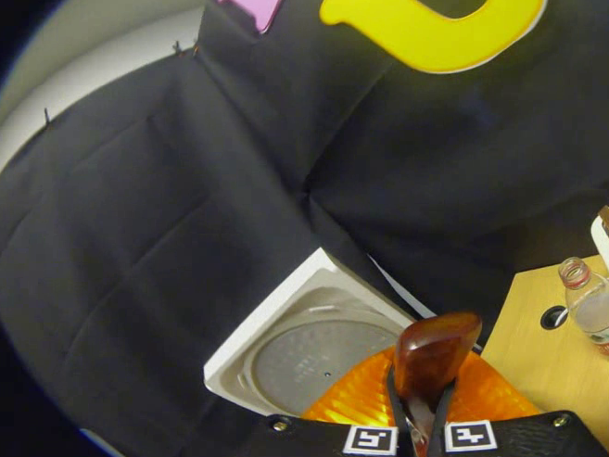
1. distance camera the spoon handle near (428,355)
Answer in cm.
Roughly 7.7 cm
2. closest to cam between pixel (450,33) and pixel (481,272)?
Pixel (450,33)
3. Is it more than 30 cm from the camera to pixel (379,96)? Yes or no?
Yes
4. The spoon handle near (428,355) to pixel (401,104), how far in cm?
Roughly 48.6 cm
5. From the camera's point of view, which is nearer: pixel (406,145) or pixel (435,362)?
Pixel (435,362)
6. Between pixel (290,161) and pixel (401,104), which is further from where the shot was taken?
Pixel (290,161)
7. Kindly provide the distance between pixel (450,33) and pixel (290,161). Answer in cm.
Roughly 46.3 cm
